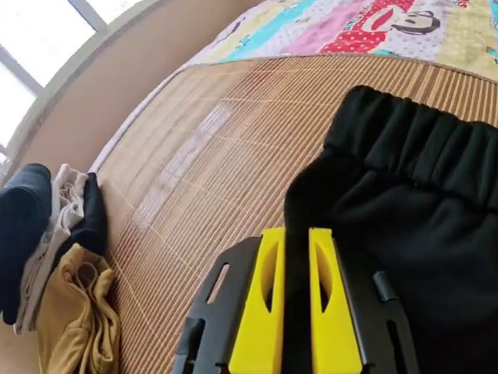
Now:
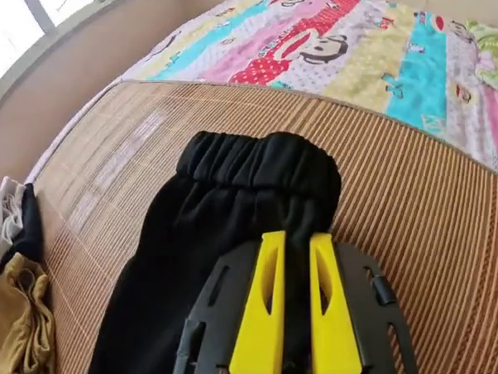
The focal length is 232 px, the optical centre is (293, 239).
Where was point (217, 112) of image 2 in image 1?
[318, 80]
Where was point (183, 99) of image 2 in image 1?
[268, 73]
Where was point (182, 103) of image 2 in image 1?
[268, 76]
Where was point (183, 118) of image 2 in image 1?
[274, 90]
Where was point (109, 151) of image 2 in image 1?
[185, 131]
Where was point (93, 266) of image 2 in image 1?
[174, 258]
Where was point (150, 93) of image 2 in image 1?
[226, 72]
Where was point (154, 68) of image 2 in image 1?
[223, 51]
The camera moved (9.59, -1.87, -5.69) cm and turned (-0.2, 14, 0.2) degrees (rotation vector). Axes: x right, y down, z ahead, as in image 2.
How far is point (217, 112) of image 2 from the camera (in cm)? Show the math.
Match in image 1: (318, 80)
Lens distortion: too large to triangulate
Estimated depth ≈ 36.0 cm
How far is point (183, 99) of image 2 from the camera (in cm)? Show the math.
Match in image 1: (268, 73)
Lens distortion: too large to triangulate
Estimated depth ≈ 39.9 cm
